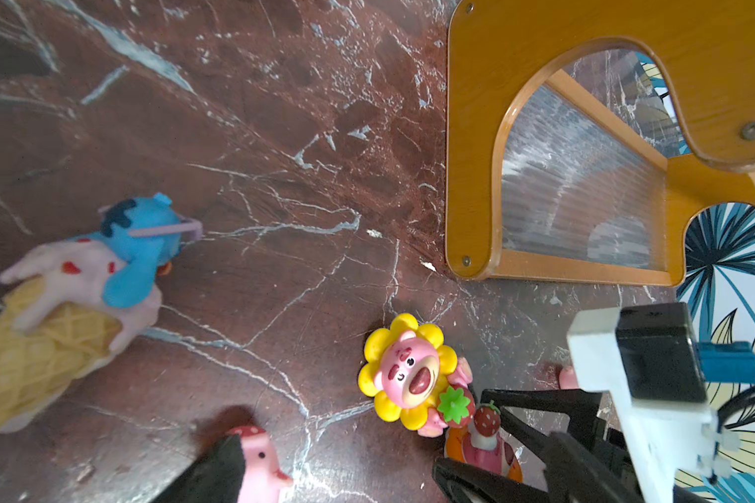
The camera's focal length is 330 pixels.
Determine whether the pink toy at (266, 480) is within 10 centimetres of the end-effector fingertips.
Yes
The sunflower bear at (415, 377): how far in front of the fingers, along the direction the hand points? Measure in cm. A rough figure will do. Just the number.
7
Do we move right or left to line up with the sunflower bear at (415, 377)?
right
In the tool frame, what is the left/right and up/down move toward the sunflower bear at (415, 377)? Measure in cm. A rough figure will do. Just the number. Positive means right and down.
1, 5
